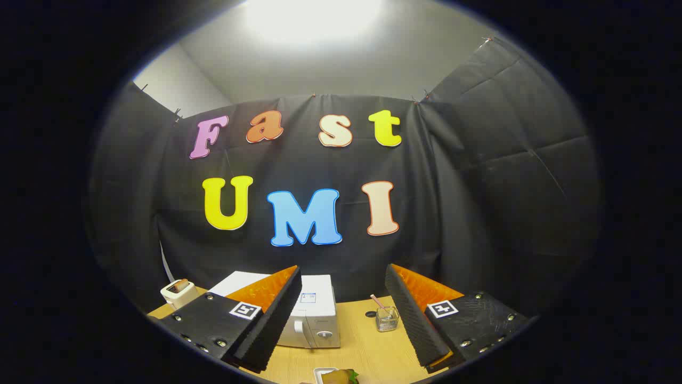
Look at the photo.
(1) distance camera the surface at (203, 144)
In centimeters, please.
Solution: 76.3
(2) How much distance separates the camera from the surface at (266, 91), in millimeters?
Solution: 1715
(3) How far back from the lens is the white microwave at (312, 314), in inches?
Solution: 13.2
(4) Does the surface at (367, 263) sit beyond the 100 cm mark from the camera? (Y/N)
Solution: N
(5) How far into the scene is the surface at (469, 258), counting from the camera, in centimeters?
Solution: 60.8
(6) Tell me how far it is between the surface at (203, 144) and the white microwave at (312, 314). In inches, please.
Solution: 45.8
